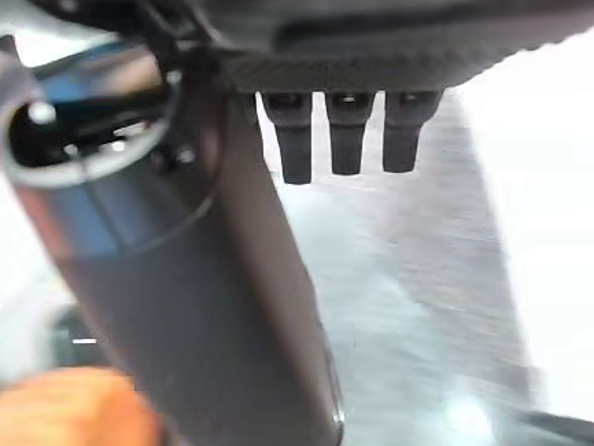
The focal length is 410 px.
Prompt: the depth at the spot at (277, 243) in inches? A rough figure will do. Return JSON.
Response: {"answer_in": 3}

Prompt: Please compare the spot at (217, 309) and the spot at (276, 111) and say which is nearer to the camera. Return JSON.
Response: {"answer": "spot at (217, 309)"}

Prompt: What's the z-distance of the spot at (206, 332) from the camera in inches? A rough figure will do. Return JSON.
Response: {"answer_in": 3}

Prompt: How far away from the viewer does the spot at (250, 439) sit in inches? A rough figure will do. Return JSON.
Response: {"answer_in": 4}

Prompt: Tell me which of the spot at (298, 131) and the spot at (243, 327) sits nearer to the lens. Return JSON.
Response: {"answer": "spot at (243, 327)"}

